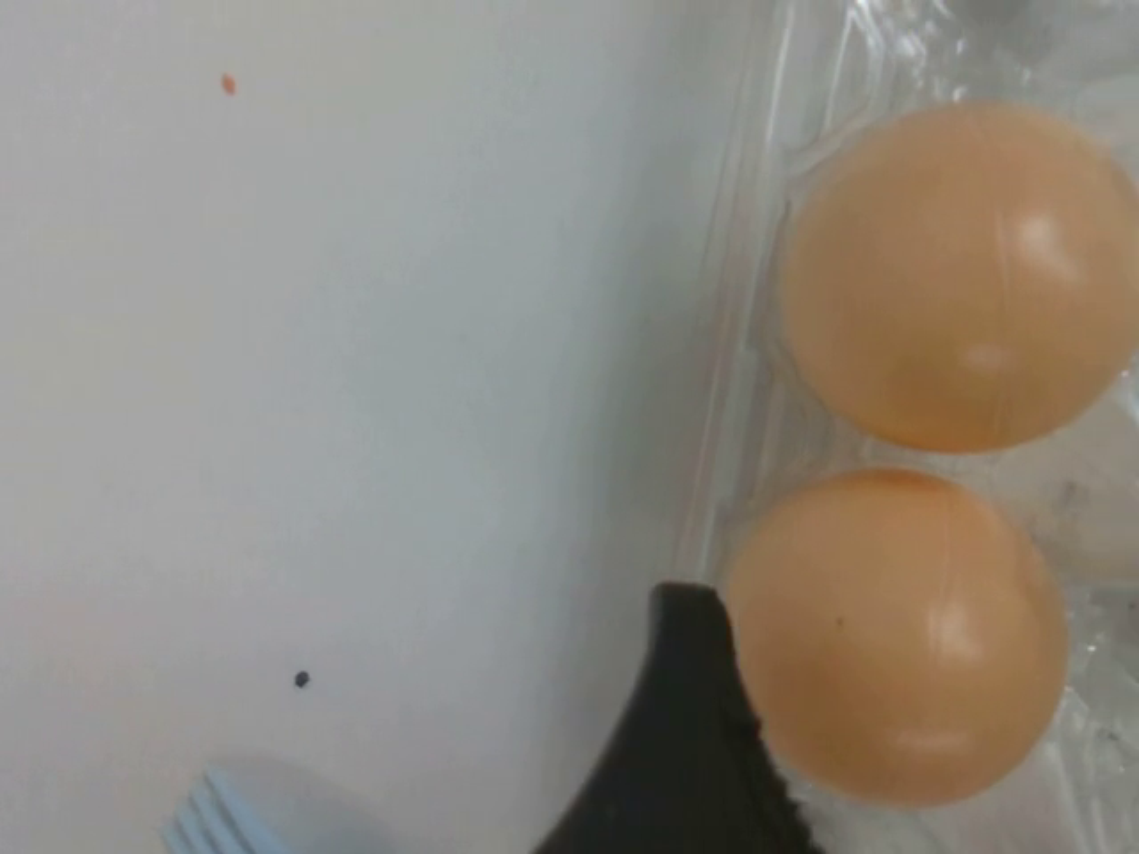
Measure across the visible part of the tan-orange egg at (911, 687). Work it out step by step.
True size ≈ 4.2 cm
Endpoints: (868, 472), (935, 804)
Apparent size = √((935 - 868)² + (804 - 472)²) = 339 px
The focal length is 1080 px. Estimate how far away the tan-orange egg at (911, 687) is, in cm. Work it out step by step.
Depth = focal length · true size / apparent size = 1080 · 4.2 / 339 = 13.4 cm
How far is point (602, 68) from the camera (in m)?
0.187
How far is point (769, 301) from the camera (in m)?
0.183
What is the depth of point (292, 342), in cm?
20.2
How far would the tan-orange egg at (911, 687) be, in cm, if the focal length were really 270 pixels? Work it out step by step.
Depth = focal length · true size / apparent size = 270 · 4.2 / 339 = 3.3 cm
